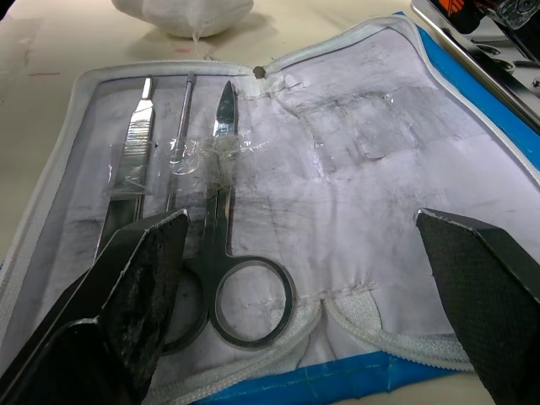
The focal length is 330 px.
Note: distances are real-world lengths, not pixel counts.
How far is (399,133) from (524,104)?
51 millimetres

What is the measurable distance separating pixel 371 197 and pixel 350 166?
15mm

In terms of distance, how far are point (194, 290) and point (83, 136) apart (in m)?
0.08

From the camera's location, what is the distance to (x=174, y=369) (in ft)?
0.27

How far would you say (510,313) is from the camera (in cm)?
6.1

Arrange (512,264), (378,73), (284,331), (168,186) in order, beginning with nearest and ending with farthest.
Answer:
1. (512,264)
2. (284,331)
3. (168,186)
4. (378,73)

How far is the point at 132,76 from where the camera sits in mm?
156

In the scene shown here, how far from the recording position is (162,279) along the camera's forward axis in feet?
0.24

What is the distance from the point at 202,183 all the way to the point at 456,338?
0.09m

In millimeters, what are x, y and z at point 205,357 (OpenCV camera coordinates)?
(-16, 40, 83)

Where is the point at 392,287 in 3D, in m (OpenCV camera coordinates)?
(0.035, 0.025, 0.094)

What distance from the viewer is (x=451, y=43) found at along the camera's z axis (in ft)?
0.57

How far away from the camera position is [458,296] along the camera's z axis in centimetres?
7.6

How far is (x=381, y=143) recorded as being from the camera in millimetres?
129

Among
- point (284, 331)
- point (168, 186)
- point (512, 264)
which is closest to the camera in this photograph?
point (512, 264)

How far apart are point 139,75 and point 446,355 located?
16.4 cm

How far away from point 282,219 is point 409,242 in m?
0.04

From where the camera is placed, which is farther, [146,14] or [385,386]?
[146,14]

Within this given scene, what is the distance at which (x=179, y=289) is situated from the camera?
97 millimetres

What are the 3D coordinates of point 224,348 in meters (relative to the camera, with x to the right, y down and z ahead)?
(-0.011, 0.038, 0.084)

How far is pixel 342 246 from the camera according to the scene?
4.05 inches

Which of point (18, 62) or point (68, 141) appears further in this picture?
point (18, 62)

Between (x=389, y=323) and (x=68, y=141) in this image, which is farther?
(x=68, y=141)
